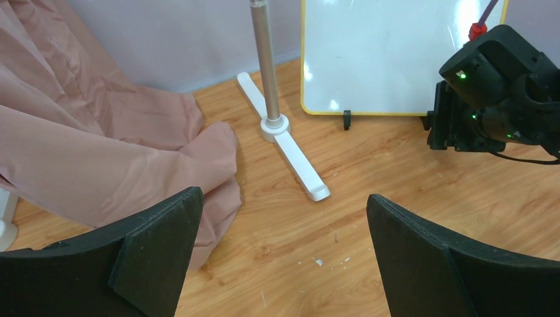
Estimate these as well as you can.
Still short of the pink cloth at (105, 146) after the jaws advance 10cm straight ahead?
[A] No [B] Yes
A
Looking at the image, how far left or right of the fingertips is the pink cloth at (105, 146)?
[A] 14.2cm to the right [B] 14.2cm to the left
B
